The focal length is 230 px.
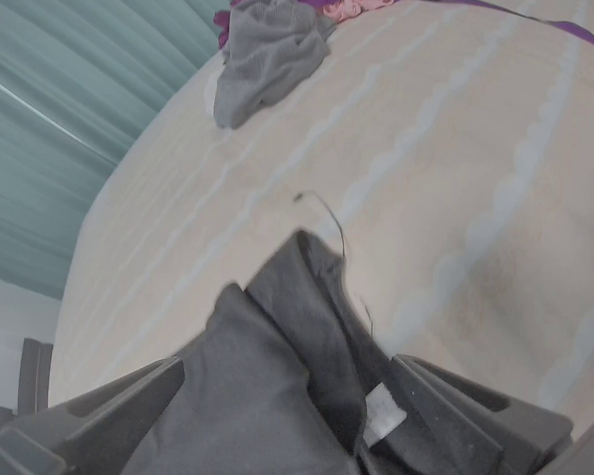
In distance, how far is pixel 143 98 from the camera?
3.436ft

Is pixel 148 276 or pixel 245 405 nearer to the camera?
pixel 245 405

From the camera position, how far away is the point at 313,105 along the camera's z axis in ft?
0.714

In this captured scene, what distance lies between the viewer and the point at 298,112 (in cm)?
22.5

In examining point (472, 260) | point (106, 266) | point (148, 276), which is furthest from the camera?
point (106, 266)

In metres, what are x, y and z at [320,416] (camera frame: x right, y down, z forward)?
(0.012, 0.084, 0.089)

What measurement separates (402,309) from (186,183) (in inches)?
12.07

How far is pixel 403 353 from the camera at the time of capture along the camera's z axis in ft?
0.318

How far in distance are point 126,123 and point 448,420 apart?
5.455 ft

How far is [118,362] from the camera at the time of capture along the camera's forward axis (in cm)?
21.9

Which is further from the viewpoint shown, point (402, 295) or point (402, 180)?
point (402, 180)

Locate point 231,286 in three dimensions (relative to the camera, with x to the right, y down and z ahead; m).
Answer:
(-0.044, 0.033, 0.148)

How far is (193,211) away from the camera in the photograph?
252 millimetres

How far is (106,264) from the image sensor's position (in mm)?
384

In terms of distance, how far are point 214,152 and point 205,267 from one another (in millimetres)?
172

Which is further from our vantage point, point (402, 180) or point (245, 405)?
point (402, 180)

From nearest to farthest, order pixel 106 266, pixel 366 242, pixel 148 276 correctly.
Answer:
1. pixel 366 242
2. pixel 148 276
3. pixel 106 266

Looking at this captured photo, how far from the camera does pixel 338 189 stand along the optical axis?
158 mm

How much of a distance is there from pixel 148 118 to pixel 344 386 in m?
1.599

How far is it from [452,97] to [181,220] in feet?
0.977

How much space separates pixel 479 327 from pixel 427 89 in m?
0.176

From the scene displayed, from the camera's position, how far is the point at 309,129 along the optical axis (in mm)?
203

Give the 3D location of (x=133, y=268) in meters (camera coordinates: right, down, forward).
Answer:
(-0.245, 0.045, 0.291)
